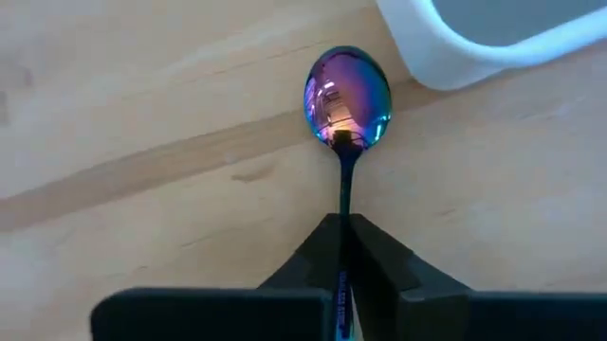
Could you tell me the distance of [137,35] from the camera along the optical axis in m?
0.124

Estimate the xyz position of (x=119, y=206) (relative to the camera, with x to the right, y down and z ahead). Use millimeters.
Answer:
(-72, 13, 118)

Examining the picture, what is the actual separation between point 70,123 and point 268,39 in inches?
3.43

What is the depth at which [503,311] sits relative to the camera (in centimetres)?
3.5

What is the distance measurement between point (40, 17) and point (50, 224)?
8.7cm

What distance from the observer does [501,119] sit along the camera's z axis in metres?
0.109

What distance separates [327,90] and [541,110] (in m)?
0.077

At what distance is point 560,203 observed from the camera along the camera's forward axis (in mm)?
105

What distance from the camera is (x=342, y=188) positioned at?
107mm

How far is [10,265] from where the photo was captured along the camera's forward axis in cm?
12.0

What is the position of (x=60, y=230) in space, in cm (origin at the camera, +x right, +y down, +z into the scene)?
(-9.7, 2.3, 12.0)

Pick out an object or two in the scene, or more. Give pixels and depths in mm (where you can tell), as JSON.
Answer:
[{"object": "rainbow spoon", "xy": [346, 99], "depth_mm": 104}, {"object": "white tray", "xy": [493, 43]}]

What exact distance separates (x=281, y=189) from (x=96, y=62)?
3.66 inches

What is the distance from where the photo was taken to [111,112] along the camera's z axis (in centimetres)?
12.2

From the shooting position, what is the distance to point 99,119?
122 mm
